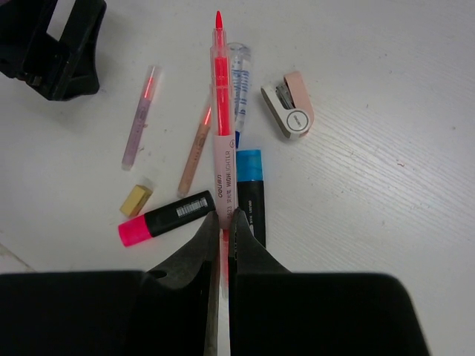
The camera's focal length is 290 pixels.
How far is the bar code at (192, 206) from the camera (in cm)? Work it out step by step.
Physical span ≈ 3.1 cm
Edges: (178, 213), (206, 201)
Span in pixels = √((206 - 178)² + (213 - 201)²) = 30 px
Depth = focal length · physical span / span in pixels = 290 · 3.1 / 30 = 30.0 cm
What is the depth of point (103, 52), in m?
0.344
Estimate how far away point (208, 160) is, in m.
0.318
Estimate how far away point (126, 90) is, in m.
0.336
